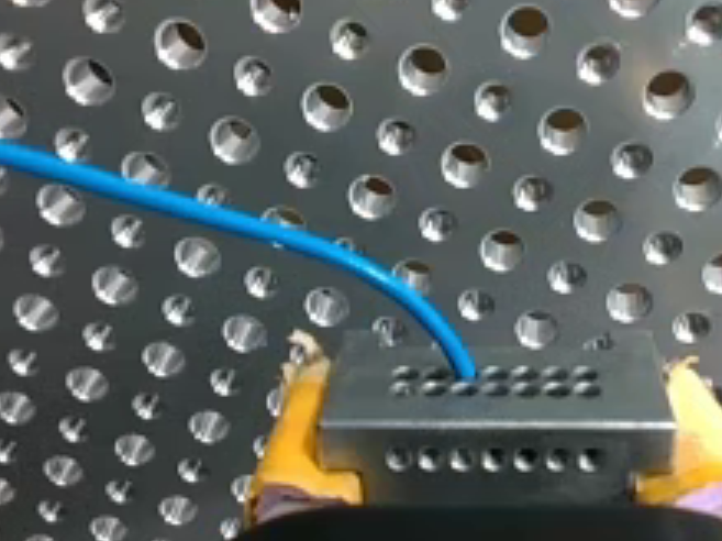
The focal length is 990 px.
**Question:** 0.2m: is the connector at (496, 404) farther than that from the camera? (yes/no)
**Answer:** no

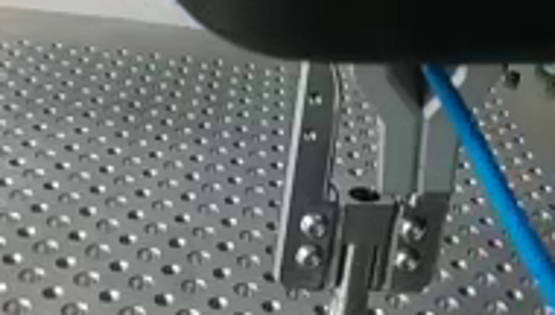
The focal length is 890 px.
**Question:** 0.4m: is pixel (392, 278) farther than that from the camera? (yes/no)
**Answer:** no

